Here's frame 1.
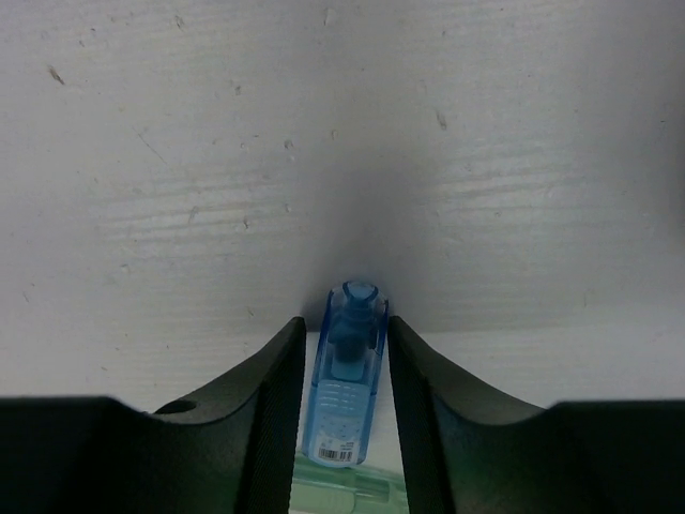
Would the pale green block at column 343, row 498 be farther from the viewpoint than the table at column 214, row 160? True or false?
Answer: true
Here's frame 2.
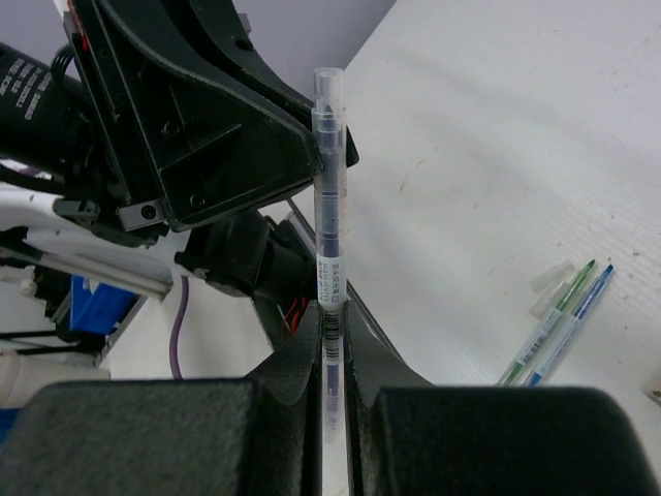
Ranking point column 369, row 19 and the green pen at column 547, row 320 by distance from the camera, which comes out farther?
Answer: point column 369, row 19
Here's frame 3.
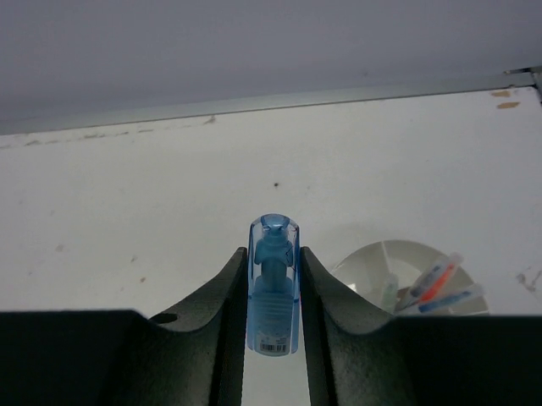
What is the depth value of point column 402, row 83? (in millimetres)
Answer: 468 mm
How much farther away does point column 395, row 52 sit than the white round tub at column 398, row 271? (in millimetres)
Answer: 143 mm
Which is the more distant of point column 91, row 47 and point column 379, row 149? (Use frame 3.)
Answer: point column 379, row 149
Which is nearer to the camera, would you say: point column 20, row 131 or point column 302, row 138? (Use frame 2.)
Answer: point column 302, row 138
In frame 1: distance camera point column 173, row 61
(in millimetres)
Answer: 112 mm
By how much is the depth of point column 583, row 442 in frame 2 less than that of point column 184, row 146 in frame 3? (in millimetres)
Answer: 394 mm
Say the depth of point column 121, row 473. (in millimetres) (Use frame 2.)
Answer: 30 mm
